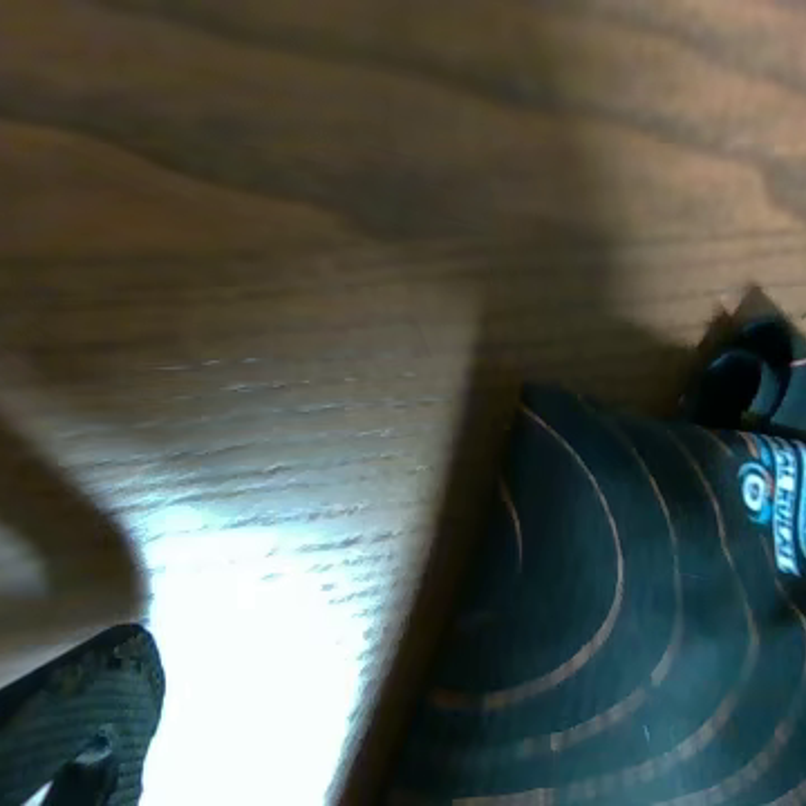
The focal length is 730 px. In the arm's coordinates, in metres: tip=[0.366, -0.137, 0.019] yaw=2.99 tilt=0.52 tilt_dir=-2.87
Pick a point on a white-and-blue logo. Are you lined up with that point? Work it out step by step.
White-and-blue logo: at (802, 504)
Where the gripper would land: (406, 571)
Error right in the image ~ 0.075 m
Error up in the image ~ 0.003 m
Image right, in the arm's axes = (cos(yaw), sin(yaw)) = (cos(2.99), sin(2.99)) = (-0.989, 0.151)
Image up, in the arm's axes = (-sin(yaw), cos(yaw)) = (-0.151, -0.989)
Move = error right * image right + error up * image up = 0.075 * (-0.989, 0.151) + 0.003 * (-0.151, -0.989) = (-0.075, 0.008) m
New position = tip + move = (0.366, -0.137) + (-0.075, 0.008) = (0.291, -0.129) m
Distance to move = sqrt((-0.075)**2 + 0.008**2) = 0.075 m
Lined up (within 0.02 m)? 0.075 >= 0.02, so no
